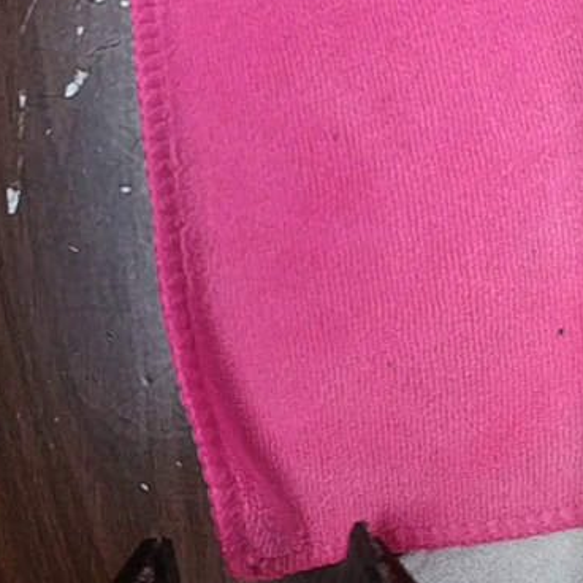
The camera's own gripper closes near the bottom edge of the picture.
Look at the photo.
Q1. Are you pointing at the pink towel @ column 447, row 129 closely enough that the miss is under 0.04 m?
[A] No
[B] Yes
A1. [A]

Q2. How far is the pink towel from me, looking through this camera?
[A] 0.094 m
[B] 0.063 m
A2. [A]

